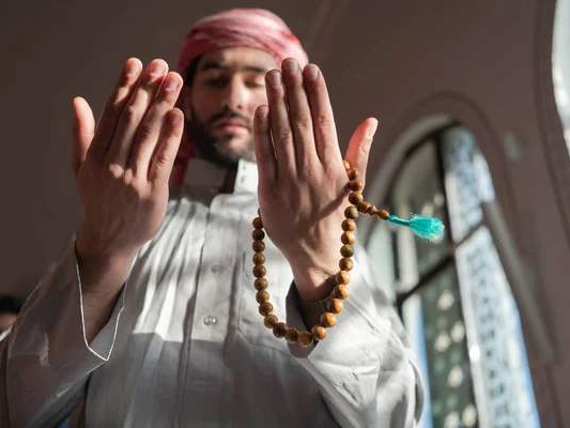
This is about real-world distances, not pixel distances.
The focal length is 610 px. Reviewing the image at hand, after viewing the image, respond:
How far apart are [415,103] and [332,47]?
97 cm

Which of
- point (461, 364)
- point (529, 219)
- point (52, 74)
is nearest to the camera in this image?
point (529, 219)

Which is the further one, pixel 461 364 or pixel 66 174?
pixel 66 174

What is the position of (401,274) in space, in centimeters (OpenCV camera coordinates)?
(48, 25, 250)

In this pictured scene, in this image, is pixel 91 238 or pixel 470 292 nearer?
pixel 91 238

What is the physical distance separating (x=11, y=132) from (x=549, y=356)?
3002mm

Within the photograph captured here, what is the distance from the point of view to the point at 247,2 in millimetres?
2865

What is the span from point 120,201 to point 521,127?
1.19m

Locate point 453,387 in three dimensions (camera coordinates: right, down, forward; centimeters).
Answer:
(54, 56, 196)

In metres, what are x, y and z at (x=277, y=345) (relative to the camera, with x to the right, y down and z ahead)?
(-0.01, 0.18, 0.82)

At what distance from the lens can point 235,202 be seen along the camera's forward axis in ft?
3.35

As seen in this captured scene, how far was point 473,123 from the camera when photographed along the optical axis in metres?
1.80

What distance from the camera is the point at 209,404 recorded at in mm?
758

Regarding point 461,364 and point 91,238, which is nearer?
point 91,238

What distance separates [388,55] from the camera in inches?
99.5

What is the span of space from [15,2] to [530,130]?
2.48 m

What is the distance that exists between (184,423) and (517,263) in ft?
3.05

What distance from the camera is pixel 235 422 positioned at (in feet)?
2.47

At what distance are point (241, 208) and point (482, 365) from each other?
114 centimetres

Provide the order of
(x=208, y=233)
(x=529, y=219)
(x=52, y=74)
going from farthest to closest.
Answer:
(x=52, y=74) → (x=529, y=219) → (x=208, y=233)

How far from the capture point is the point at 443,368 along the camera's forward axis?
2.04m

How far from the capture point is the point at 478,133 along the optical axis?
1.77m

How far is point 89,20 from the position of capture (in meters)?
2.98
